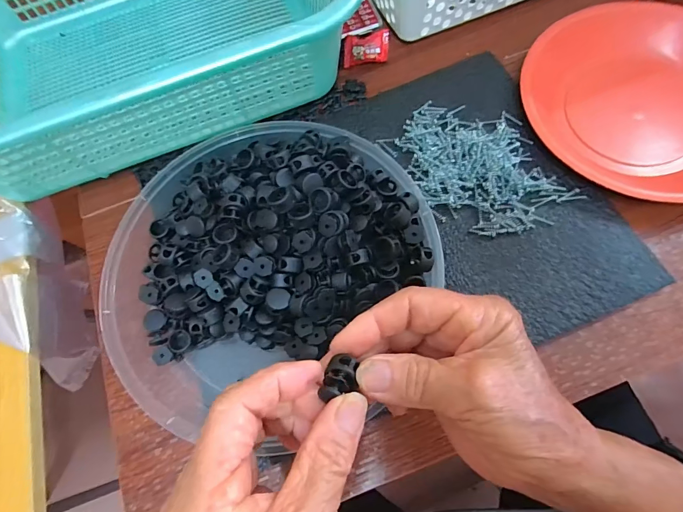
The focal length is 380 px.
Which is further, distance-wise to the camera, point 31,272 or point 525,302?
point 31,272

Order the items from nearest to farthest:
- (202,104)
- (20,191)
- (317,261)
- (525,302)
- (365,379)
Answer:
(365,379)
(317,261)
(525,302)
(202,104)
(20,191)

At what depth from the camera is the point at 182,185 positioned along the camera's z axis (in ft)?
1.007

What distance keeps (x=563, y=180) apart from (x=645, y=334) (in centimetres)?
12.7

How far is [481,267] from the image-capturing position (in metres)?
0.284

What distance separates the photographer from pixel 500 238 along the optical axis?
0.290m

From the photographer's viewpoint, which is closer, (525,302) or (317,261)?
(317,261)

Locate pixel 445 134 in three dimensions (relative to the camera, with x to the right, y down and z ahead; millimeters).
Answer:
(88, -103, 316)

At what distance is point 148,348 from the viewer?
0.272 metres

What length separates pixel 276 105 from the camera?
339 millimetres

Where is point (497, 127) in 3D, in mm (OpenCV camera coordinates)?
(131, -108, 315)

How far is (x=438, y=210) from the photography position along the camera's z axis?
30.2cm

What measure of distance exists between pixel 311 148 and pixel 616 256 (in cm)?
23.9

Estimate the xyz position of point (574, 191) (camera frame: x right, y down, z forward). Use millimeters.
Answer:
(183, -50, 294)

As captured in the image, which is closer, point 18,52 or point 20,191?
point 20,191

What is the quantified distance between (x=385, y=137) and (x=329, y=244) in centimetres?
14.0

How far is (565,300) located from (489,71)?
222 millimetres

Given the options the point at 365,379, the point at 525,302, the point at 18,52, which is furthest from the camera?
the point at 18,52

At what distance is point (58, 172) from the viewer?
0.320 meters

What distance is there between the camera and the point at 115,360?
0.248 metres

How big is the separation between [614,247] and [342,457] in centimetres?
25.5

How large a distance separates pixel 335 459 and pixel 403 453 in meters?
0.117

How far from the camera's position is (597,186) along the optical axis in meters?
0.294
